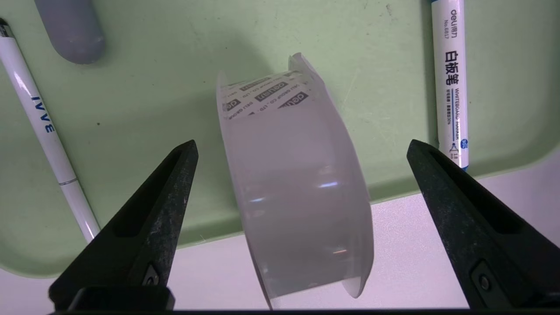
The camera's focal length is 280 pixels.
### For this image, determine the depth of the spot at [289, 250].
0.086 meters

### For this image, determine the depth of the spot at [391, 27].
0.168 meters

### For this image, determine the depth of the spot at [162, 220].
0.084 meters

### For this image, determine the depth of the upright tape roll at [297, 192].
0.083 meters

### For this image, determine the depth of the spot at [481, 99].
0.185 meters

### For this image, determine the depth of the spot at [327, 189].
0.084 meters

